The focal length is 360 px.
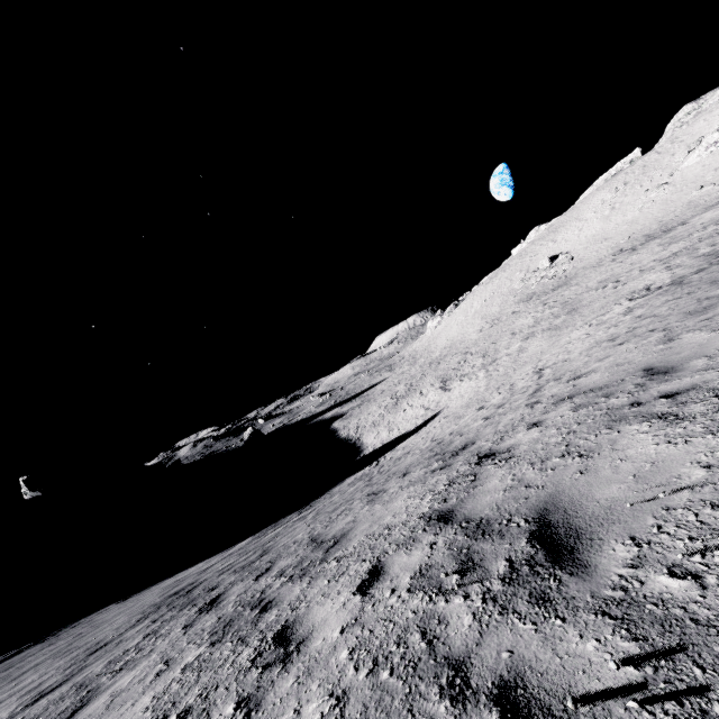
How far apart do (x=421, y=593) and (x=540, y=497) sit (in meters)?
1.53

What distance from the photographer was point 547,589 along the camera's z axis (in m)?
2.34

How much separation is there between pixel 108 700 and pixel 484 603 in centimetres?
540

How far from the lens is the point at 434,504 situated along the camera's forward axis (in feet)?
16.8

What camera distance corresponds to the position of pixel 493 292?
6397 centimetres

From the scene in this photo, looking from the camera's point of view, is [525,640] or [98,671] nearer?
[525,640]

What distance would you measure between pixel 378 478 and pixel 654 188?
5377 cm

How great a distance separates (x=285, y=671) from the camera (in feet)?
9.73

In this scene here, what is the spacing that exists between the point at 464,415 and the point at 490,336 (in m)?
25.9

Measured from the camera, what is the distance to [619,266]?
30.7 m

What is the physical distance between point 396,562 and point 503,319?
48305 millimetres

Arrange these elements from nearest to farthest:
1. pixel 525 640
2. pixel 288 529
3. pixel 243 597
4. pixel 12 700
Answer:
pixel 525 640, pixel 243 597, pixel 12 700, pixel 288 529

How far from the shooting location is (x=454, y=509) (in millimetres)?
4453

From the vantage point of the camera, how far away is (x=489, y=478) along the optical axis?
488cm

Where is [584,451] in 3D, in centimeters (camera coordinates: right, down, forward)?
(253, 103, 404)

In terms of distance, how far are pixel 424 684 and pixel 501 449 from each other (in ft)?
14.7

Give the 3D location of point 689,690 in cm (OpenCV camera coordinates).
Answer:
(131, 131, 143)

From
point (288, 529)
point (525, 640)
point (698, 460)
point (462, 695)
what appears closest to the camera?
point (462, 695)

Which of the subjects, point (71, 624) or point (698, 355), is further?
point (71, 624)

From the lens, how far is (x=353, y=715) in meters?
2.15

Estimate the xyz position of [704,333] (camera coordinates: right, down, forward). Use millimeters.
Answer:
(5852, -447, 6090)

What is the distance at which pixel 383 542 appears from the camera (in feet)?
15.8

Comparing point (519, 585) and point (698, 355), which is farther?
point (698, 355)
